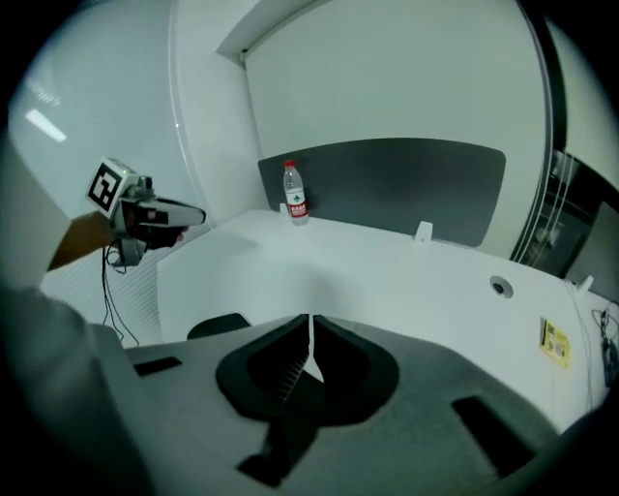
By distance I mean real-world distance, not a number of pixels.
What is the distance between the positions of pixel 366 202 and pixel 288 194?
0.833ft

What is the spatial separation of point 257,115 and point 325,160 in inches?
24.94

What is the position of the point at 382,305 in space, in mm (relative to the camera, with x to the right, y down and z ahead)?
(127, 107, 230)

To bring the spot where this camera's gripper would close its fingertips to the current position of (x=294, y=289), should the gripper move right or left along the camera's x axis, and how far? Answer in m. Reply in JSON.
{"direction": "left", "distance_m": 0.026}

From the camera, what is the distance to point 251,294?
0.30 meters

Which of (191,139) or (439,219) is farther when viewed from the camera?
(191,139)

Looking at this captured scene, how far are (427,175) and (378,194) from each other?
0.434 feet

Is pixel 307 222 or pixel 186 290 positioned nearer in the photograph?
pixel 186 290

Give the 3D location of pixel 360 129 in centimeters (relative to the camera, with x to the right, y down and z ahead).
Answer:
(18.3, -42.0, 43.3)

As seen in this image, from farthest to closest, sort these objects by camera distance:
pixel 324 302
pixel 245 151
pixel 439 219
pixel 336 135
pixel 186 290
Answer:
pixel 245 151 > pixel 336 135 > pixel 186 290 > pixel 439 219 > pixel 324 302

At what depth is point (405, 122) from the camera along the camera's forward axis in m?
0.34

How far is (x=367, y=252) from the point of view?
0.35 metres

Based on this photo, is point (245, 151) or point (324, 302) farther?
point (245, 151)

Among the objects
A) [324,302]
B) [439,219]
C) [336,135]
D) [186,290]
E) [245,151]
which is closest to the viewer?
[324,302]

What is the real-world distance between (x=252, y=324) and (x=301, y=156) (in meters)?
0.49

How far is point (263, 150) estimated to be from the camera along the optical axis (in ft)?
2.50

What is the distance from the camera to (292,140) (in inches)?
24.41

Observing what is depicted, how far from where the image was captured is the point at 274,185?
59.8 centimetres

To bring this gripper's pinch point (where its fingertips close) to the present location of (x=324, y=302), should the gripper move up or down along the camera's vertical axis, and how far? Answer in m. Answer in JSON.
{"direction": "down", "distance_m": 0.055}

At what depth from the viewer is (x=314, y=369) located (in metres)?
0.17

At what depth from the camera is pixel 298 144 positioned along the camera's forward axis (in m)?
0.61

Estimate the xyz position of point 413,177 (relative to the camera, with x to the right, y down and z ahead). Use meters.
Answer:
(0.246, -0.159, 0.286)

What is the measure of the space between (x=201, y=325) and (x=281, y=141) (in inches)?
32.30

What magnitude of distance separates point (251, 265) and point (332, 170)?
0.37 meters

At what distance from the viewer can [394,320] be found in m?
0.20

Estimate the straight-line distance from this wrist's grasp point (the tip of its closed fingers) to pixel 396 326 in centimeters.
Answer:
18.4

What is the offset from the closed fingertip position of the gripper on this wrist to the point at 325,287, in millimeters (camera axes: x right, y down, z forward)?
(38, 34, 183)
